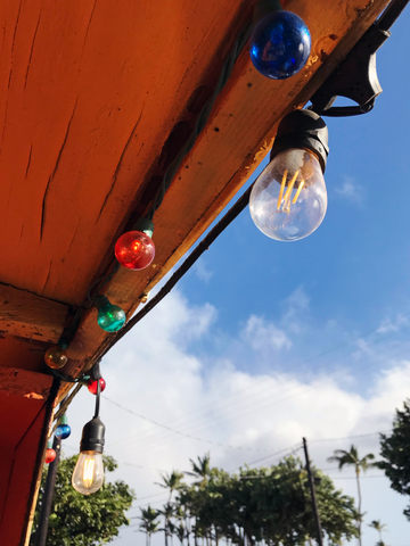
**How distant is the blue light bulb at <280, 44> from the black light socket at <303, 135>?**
About 0.092m.

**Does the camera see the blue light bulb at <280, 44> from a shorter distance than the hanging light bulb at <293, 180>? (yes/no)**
Yes.

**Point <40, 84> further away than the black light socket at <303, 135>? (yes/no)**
Yes.

